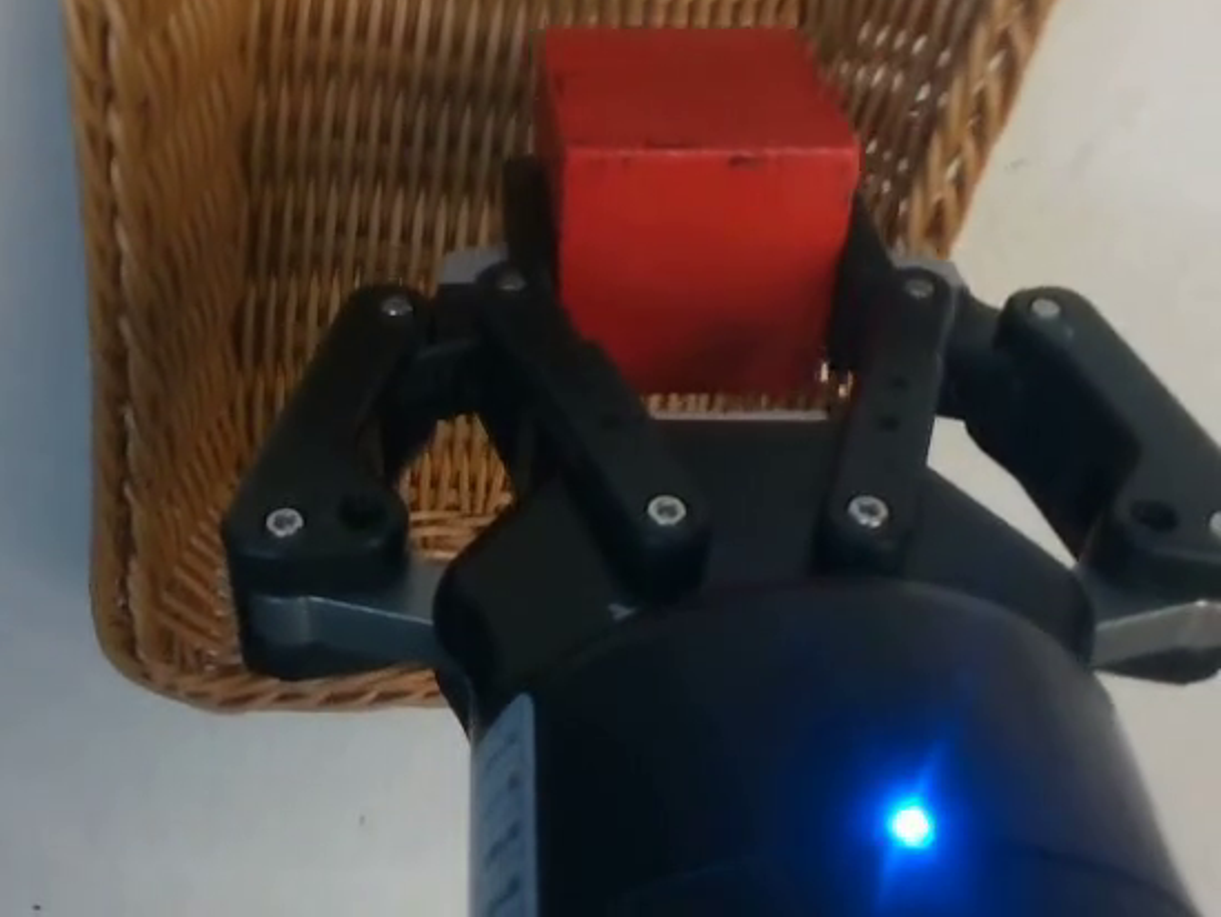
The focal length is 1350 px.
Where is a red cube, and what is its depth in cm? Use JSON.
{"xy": [700, 156], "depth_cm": 18.9}
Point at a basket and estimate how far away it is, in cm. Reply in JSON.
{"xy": [300, 27], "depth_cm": 30.8}
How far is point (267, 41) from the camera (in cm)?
31.1
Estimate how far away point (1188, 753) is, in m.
0.51
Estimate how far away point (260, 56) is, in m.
0.31
